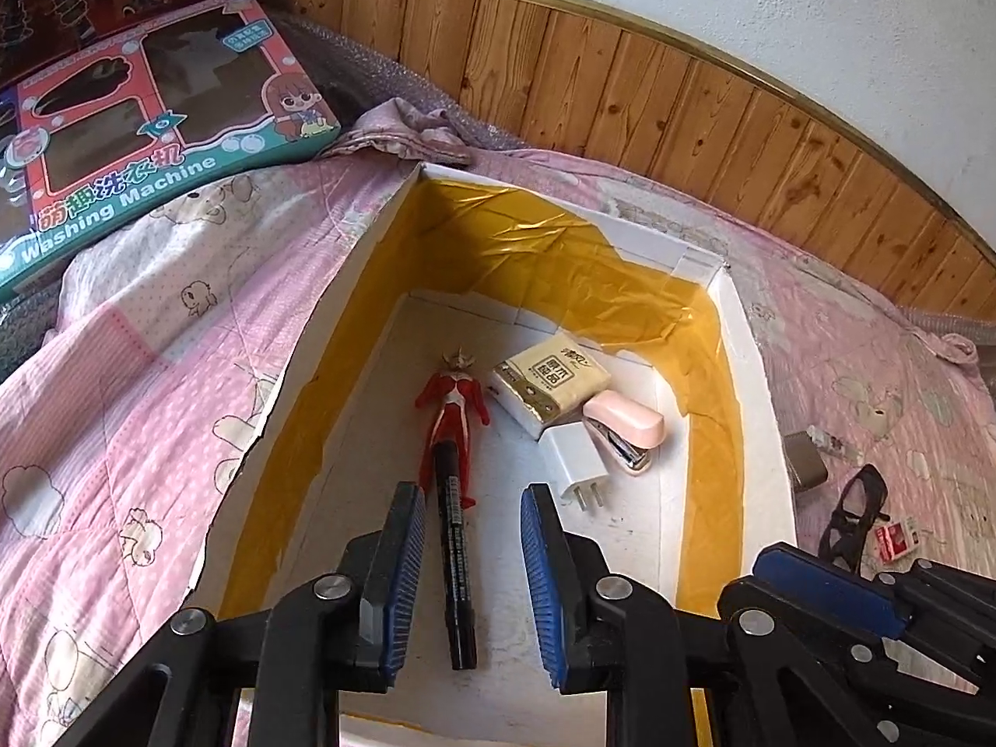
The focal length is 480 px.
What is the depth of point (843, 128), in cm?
43.5
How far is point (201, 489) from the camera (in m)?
0.254
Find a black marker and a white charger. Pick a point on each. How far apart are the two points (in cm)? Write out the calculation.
Black marker: at (460, 615), depth ≈ 23.0 cm
White charger: at (572, 457), depth ≈ 29.1 cm
Difference in the image plane ≈ 10.2 cm
Depth difference = 29.1 - 23.0 = 6.1 cm
Distance = √(difference in the image plane² + depth difference²) = √(10.2² + 6.1²) = 11.9 cm
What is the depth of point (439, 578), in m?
0.248
